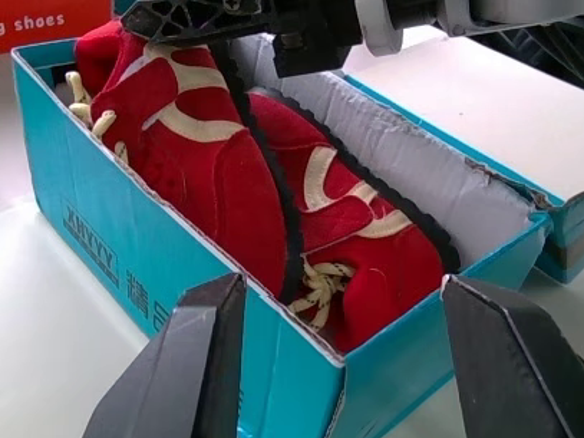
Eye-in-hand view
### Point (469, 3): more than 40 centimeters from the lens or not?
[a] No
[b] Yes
[a] No

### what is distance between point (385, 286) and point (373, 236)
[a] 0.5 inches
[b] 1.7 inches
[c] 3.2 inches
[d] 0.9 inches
[d] 0.9 inches

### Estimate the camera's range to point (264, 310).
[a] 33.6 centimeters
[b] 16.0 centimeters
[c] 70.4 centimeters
[b] 16.0 centimeters

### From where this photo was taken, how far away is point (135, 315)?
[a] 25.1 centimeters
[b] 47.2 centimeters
[a] 25.1 centimeters

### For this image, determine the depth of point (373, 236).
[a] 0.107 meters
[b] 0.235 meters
[b] 0.235 meters

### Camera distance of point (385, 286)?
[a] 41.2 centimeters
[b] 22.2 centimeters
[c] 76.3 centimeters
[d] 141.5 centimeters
[b] 22.2 centimeters

